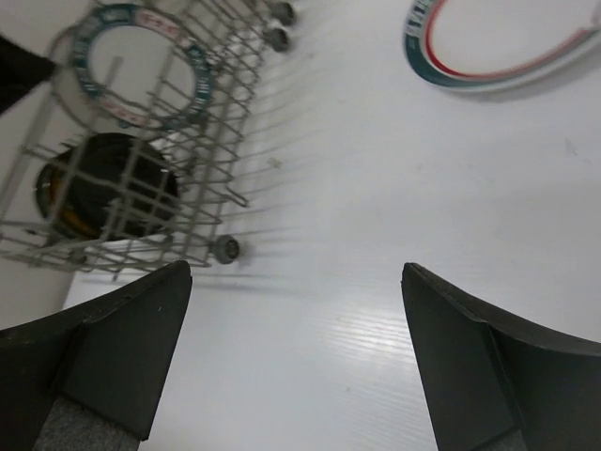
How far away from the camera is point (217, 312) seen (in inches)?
17.68

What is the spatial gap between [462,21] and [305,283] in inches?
12.04

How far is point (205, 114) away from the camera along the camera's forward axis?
1.872 feet

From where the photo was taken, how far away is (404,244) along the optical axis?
326mm

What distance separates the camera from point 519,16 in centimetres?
32.6

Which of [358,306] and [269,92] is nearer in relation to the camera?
[358,306]

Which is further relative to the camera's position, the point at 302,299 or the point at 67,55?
the point at 67,55

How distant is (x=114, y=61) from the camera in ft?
1.739

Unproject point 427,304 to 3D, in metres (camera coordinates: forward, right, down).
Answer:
(0.116, 0.037, 0.026)

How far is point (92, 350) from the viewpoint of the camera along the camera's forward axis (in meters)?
0.084

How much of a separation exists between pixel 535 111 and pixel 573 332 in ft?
0.564

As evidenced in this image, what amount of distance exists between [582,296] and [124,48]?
0.625 metres

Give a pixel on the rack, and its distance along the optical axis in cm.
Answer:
(202,160), 53.9 cm

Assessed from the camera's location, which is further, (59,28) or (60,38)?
(59,28)

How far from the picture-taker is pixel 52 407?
0.071 meters

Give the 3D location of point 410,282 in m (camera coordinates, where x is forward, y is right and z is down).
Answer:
(0.136, 0.038, 0.022)

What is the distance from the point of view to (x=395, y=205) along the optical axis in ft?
1.131

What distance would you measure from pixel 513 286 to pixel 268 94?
1.393 feet
